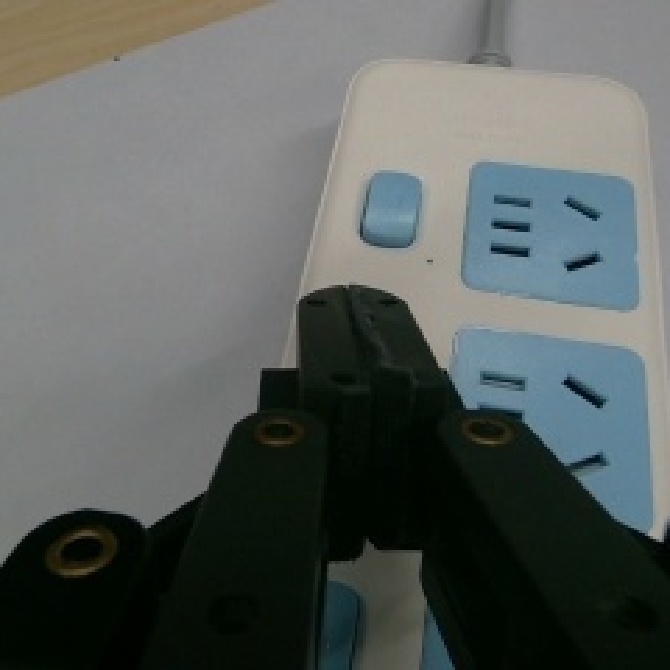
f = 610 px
**Question:** How wide is the blue socket near (551, 235) from the gripper's point of view, in inches? Leave out the unit.
**Answer:** 1.3

**Question:** Would you mind estimating how wide the blue switch near (392, 207) is, in inches? Leave out the unit.
**Answer:** 0.4

**Question:** Compute the norm of the vector from the blue socket near (551, 235) to the blue switch near (392, 207). Give it in inches. Leave out the unit.
**Answer:** 1.3

